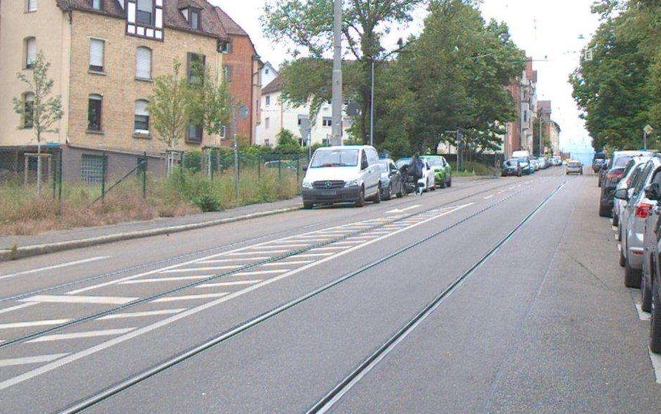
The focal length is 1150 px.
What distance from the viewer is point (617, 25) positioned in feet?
106

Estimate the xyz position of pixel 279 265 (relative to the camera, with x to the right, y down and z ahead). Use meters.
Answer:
(-0.70, 0.76, 16.05)

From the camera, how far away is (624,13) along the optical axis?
32.1 meters

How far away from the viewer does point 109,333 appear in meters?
9.96

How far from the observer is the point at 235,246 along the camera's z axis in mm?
19449

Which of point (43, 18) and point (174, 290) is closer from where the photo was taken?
point (174, 290)

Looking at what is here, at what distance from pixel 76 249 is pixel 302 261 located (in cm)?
548

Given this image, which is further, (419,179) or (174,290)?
(419,179)

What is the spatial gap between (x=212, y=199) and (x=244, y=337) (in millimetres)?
22877

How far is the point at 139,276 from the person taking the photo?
14.7m

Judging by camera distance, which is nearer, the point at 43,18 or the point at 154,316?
the point at 154,316

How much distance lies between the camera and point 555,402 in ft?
23.6

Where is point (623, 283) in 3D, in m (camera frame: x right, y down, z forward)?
(3.68, 0.91, 14.32)

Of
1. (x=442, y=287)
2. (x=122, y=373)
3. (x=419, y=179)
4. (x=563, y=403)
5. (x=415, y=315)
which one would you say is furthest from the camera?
(x=419, y=179)

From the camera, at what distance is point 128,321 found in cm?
1067

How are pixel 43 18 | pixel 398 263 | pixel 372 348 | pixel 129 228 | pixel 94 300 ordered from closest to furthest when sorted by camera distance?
1. pixel 372 348
2. pixel 94 300
3. pixel 398 263
4. pixel 129 228
5. pixel 43 18

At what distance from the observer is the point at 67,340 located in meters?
9.66

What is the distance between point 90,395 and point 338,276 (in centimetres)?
713

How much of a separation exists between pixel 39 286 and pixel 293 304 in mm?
3453

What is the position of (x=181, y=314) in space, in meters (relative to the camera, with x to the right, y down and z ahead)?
(-1.41, 0.97, 11.09)

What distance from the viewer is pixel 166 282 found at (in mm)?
13959

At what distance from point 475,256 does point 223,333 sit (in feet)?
26.2

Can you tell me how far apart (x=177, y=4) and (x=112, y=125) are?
9.69m
